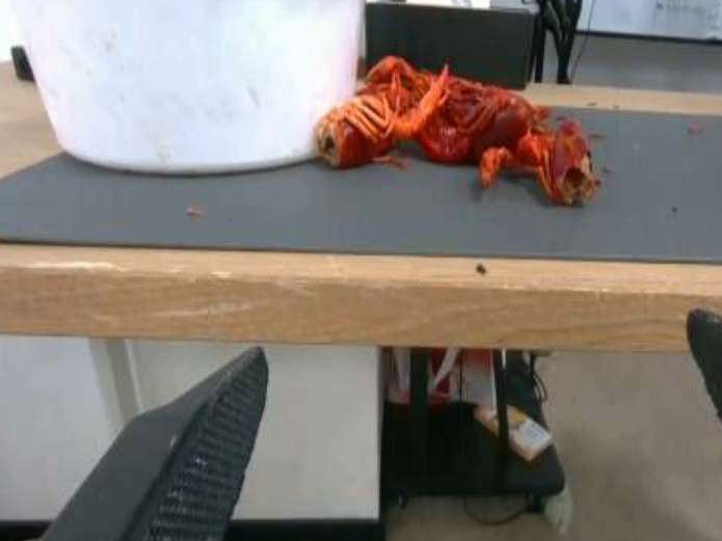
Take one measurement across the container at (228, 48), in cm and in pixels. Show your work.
Real span ≈ 18.5 cm
Endpoints: (26, 48), (358, 48)
Span in pixels = 358 − 26 = 332 px
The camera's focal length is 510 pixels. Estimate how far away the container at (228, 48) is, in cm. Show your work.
Depth = focal length × real span ÷ span in pixels = 510 × 18.5 ÷ 332 = 28.4 cm
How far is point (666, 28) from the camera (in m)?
2.513
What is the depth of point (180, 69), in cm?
26.4
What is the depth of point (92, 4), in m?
0.252
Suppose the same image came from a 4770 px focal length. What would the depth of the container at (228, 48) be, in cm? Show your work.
Depth = focal length × real span ÷ span in pixels = 4770 × 18.5 ÷ 332 = 265.8 cm
